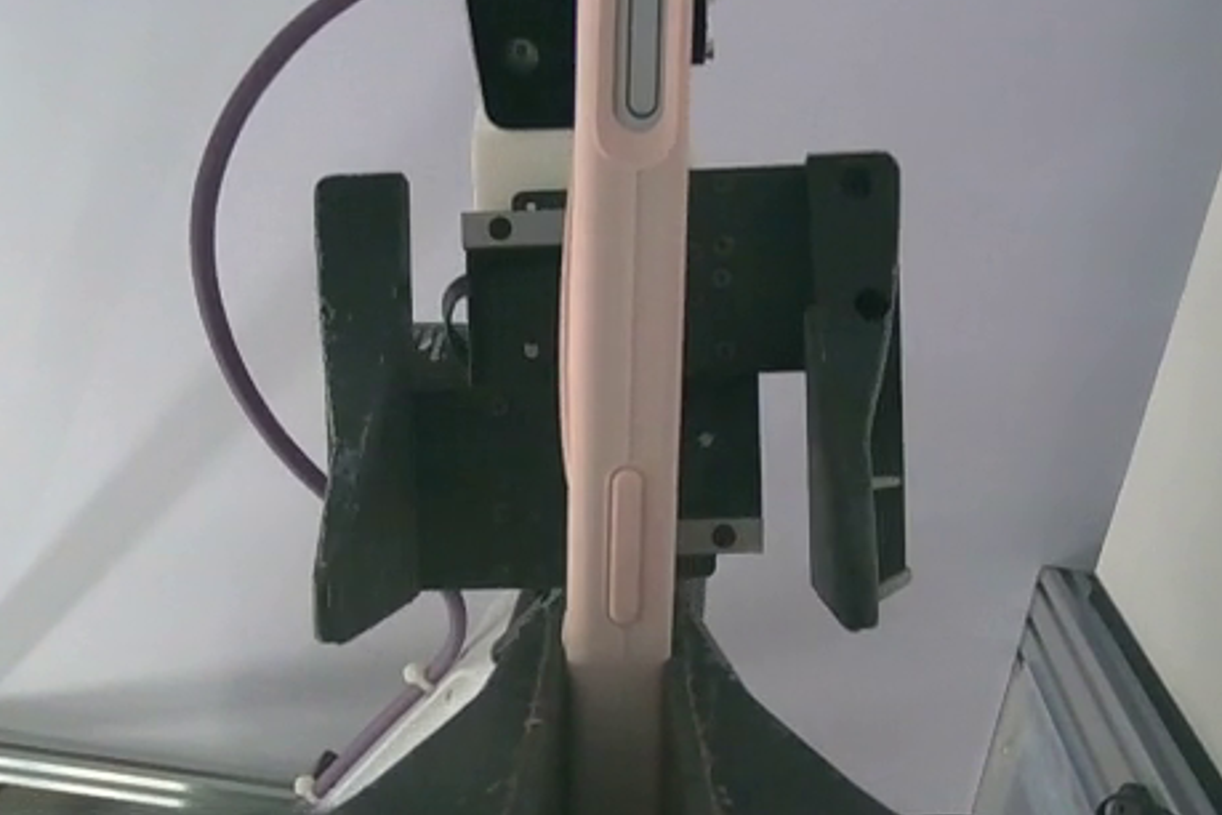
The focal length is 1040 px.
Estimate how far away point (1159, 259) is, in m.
0.641
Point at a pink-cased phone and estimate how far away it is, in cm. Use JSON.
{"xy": [621, 283], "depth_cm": 10.7}
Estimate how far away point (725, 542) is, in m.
0.262
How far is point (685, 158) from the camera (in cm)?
10.6
